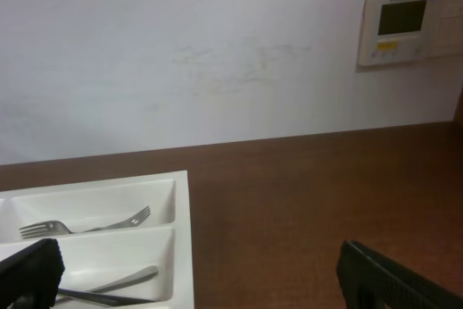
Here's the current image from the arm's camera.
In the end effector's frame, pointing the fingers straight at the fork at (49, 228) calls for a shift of 20.4 cm left and 19.5 cm down.
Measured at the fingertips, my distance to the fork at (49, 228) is 37.1 cm.
